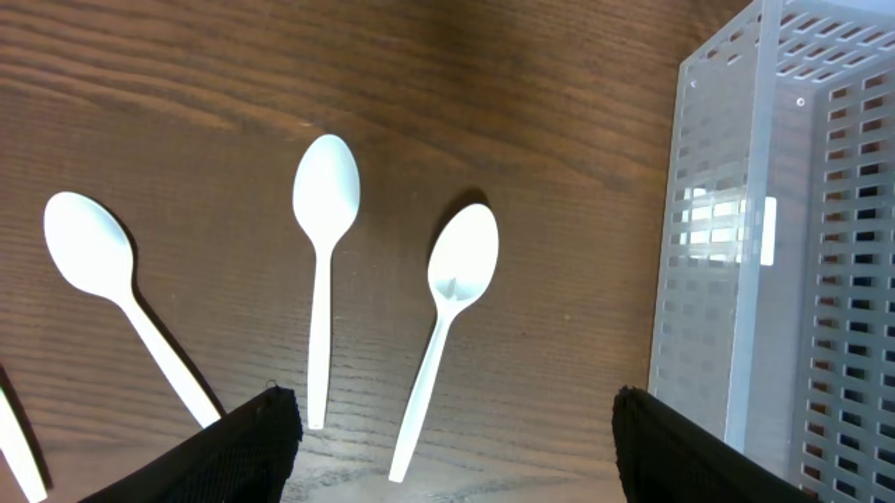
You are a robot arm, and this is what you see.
After applying np.flipud to the image, which would appear lower, the white handle at <172, 365> or the spoon at <88, 243>?
Answer:
The spoon
To centre the white handle at <172, 365> in view, should the wrist camera pan left or right?
Answer:
Left
If a gradient fades the image to black at its top edge, which of the white handle at <172, 365> or the spoon at <88, 243> would be dimmed more?
Answer:
The spoon
